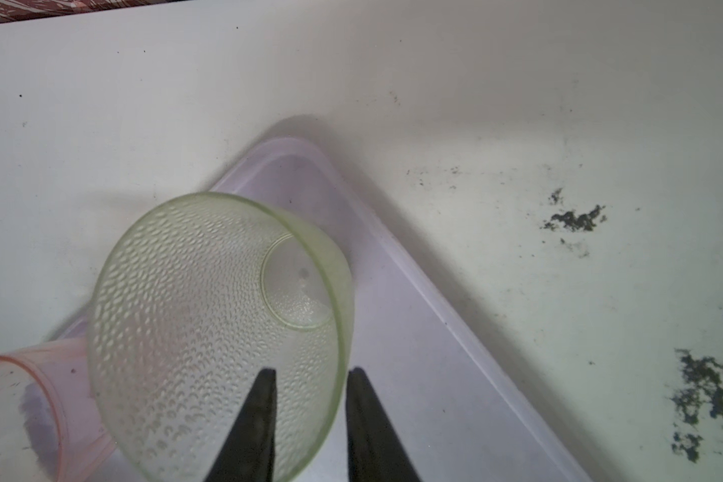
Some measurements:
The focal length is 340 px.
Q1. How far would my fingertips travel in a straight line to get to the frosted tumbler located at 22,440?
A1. 0.200m

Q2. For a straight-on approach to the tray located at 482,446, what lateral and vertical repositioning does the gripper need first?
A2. 0.091m to the right / 0.105m down

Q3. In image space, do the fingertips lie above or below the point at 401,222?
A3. below

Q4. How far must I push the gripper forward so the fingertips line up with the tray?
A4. 0.040m

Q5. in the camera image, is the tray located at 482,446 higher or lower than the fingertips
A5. lower

